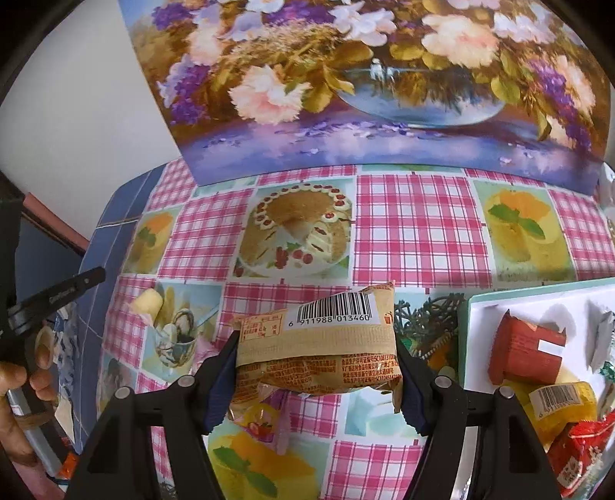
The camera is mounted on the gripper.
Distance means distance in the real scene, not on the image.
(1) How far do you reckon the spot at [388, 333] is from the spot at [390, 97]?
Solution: roughly 0.208 m
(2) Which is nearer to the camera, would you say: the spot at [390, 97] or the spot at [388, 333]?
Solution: the spot at [388, 333]
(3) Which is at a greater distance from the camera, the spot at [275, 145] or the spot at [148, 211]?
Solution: the spot at [148, 211]
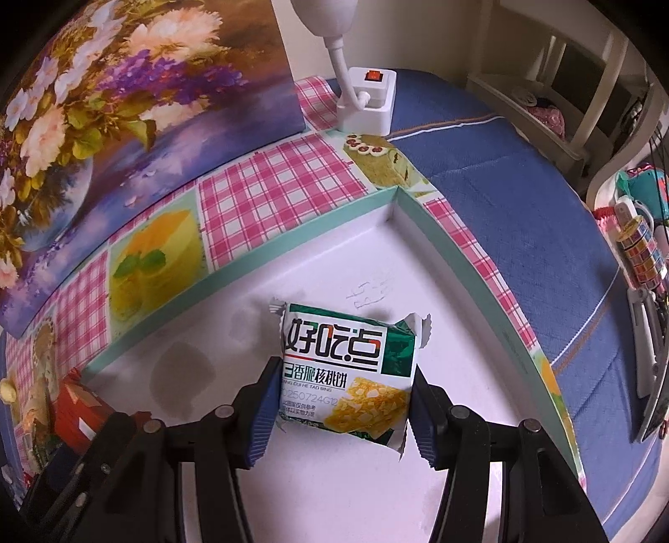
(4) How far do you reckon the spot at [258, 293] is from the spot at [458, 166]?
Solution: roughly 0.187 m
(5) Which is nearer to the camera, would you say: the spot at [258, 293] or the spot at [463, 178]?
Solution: the spot at [258, 293]
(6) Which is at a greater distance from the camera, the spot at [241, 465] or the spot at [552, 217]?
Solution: the spot at [552, 217]
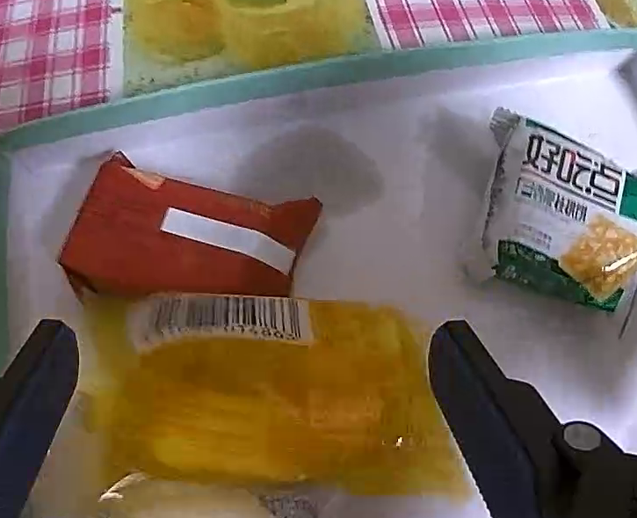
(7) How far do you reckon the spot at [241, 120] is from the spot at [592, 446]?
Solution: roughly 0.165 m
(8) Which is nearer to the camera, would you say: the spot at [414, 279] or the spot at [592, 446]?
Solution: the spot at [592, 446]
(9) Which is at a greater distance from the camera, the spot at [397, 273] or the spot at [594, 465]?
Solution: the spot at [397, 273]
